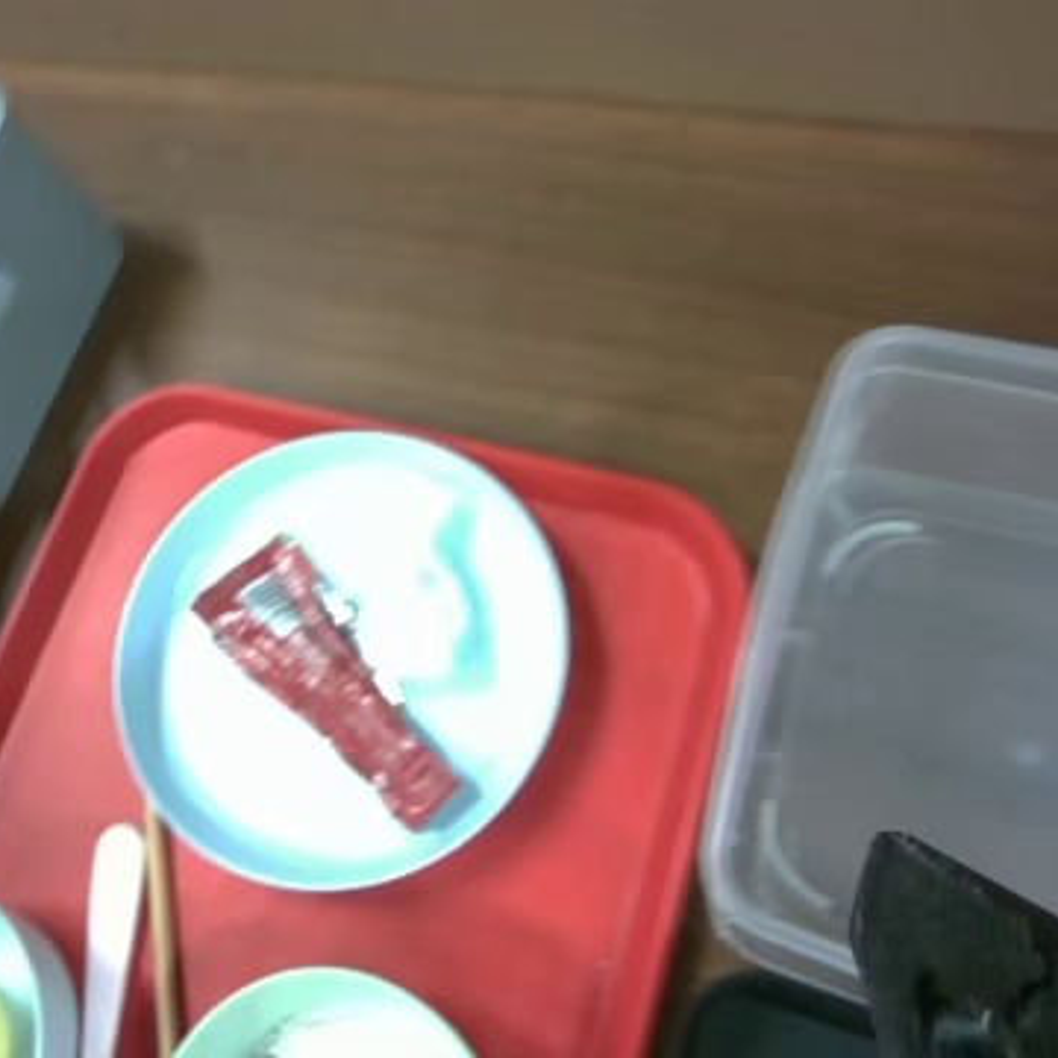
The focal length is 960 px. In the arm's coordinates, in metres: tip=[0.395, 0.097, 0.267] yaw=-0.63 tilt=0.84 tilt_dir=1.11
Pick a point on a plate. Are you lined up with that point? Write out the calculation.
Plate: at (415, 530)
Where the gripper would land if lowered straight down: (539, 911)
Offset right in the picture ≈ -0.044 m
Offset up in the picture ≈ 0.147 m
Picture right, in the arm's axes = (cos(yaw), sin(yaw)) = (cos(-0.63), sin(-0.63)) = (0.808, -0.589)
Picture up, in the arm's axes = (-sin(yaw), cos(yaw)) = (0.589, 0.808)
Move = offset right × picture right + offset up × picture up = -0.044 × (0.808, -0.589) + 0.147 × (0.589, 0.808) = (0.051, 0.145) m
New position = tip + move = (0.395, 0.097) + (0.051, 0.145) = (0.446, 0.242) m
Distance to move = √(0.051² + 0.145²) = 0.154 m
Lined up (within 0.02 m)? 0.154 ≥ 0.02, so no
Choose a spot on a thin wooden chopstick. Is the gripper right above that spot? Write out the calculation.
Thin wooden chopstick: at (154, 824)
Where the gripper would land if lowered straight down: (539, 911)
Offset right in the picture ≈ -0.151 m
Offset up in the picture ≈ 0.031 m
Picture right, in the arm's axes = (cos(yaw), sin(yaw)) = (cos(-0.63), sin(-0.63)) = (0.808, -0.589)
Picture up, in the arm's axes = (-sin(yaw), cos(yaw)) = (0.589, 0.808)
Move = offset right × picture right + offset up × picture up = -0.151 × (0.808, -0.589) + 0.031 × (0.589, 0.808) = (-0.104, 0.114) m
New position = tip + move = (0.395, 0.097) + (-0.104, 0.114) = (0.291, 0.211) m
Distance to move = √((-0.104)² + 0.114²) = 0.154 m
Lined up (within 0.02 m)? 0.154 ≥ 0.02, so no
